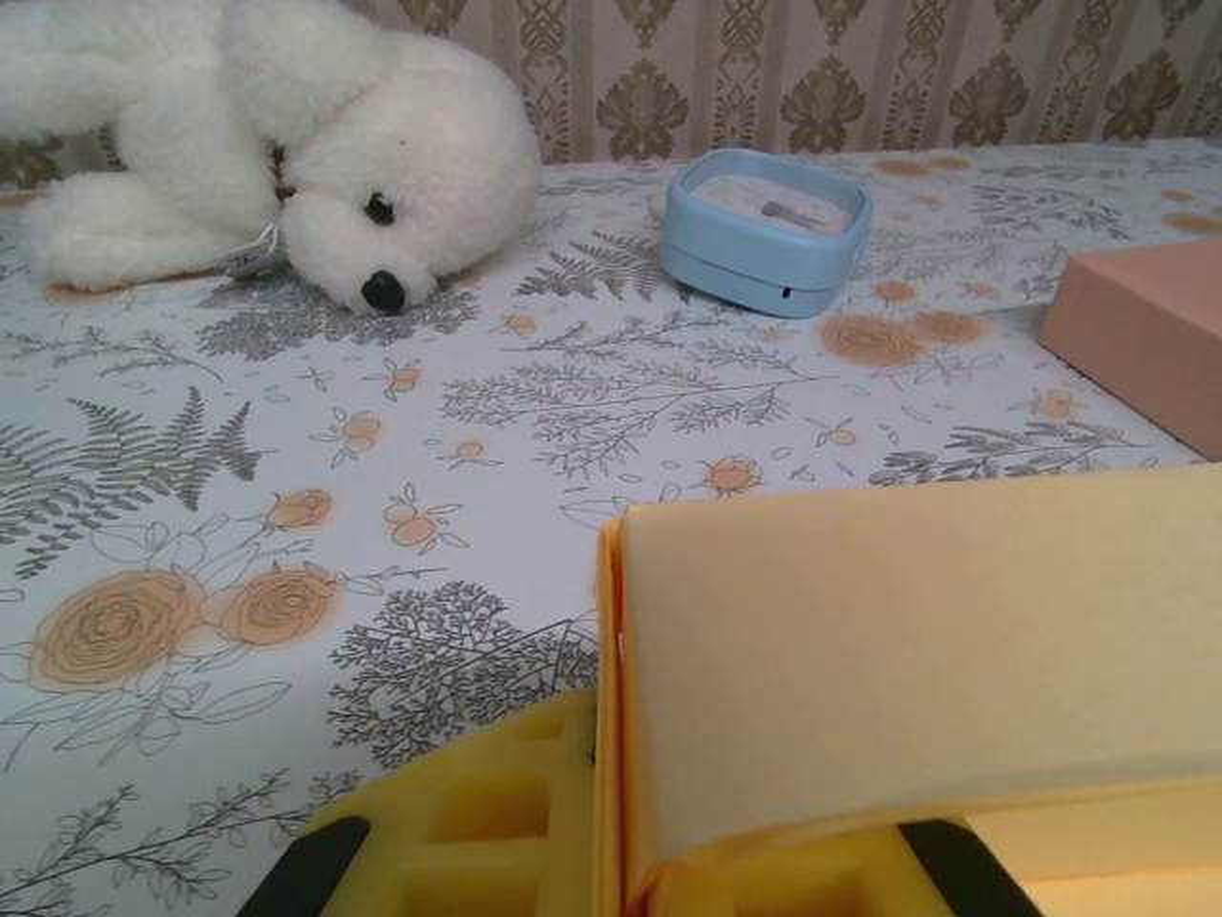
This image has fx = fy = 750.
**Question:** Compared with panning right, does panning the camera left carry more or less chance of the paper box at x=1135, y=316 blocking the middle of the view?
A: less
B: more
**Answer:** A: less

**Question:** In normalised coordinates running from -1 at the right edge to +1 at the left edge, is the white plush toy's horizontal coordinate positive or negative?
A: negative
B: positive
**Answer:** B: positive

